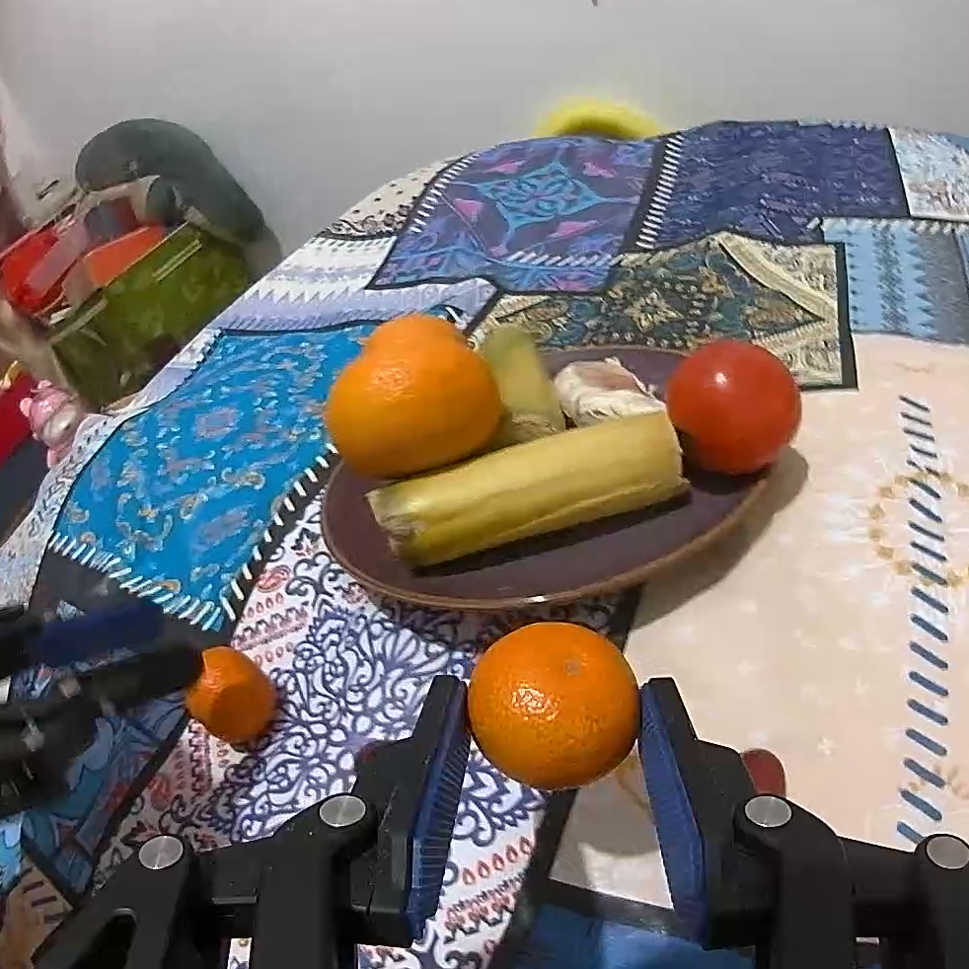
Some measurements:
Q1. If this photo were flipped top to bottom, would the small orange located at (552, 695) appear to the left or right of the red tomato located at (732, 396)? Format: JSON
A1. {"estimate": "left"}

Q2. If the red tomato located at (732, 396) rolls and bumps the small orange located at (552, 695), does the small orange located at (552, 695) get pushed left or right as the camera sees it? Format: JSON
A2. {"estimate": "left"}

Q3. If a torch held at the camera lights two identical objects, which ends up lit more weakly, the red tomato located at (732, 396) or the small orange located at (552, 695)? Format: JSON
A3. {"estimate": "the red tomato"}

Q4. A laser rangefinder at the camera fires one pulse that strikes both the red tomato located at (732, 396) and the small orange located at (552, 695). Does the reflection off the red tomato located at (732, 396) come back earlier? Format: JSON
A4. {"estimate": "no"}

